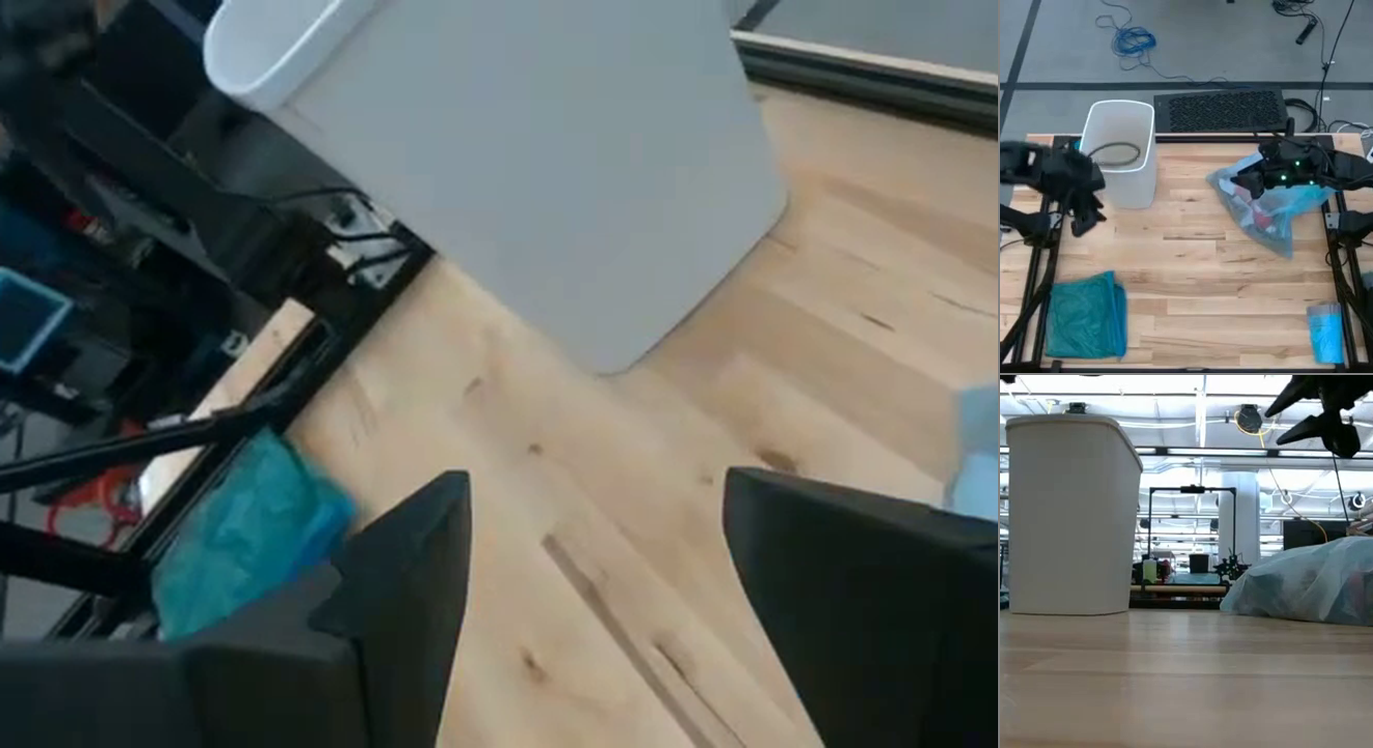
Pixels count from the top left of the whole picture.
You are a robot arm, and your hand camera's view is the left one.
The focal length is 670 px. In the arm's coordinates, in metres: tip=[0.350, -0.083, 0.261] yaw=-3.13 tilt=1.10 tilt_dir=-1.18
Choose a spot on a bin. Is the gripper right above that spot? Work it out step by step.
Bin: at (531, 153)
Spot straight below the gripper: (927, 714)
Gap right in the image: about -0.073 m
Gap up in the image: about 0.237 m
Image right, in the arm's axes = (cos(yaw), sin(yaw)) = (cos(-3.13), sin(-3.13)) = (-1.000, -0.012)
Image up, in the arm's axes = (-sin(yaw), cos(yaw)) = (0.012, -1.000)
Move = gap right * image right + gap up * image up = -0.073 * (-1.000, -0.012) + 0.237 * (0.012, -1.000) = (0.076, -0.236) m
New position = tip + move = (0.350, -0.083) + (0.076, -0.236) = (0.426, -0.319) m
Distance to move = sqrt(0.076^2 + (-0.236)^2) = 0.248 m
Lined up (within 0.02 m)? 0.248 >= 0.02, so no
